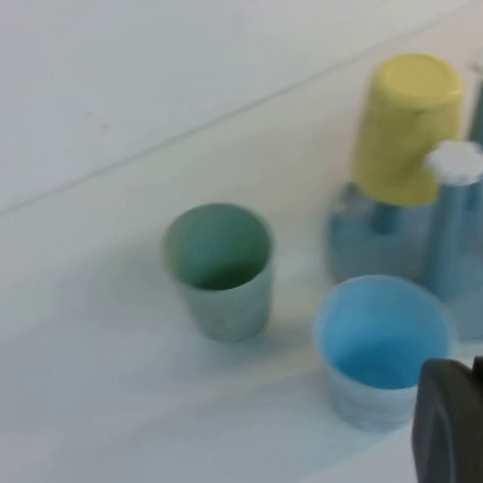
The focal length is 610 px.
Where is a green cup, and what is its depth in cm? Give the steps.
Pixel: (217, 246)
Edge pixels: (217, 203), (217, 340)
Apparent span = 340 − 203 = 137 px
Real span ≈ 10.6 cm
Depth = focal length × real span / apparent span = 610 × 10.6 / 137 = 47.2 cm
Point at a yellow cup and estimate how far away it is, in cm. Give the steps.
Pixel: (413, 111)
Edge pixels: (388, 204), (429, 55)
Apparent span = √((429 − 388)² + (204 − 55)²) = 155 px
Real span ≈ 10.5 cm
Depth = focal length × real span / apparent span = 610 × 10.5 / 155 = 41.3 cm
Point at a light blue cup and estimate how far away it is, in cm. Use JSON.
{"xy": [381, 324], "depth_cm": 40.6}
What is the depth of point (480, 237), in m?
0.505
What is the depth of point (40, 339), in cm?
49.3
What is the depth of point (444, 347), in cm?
35.6
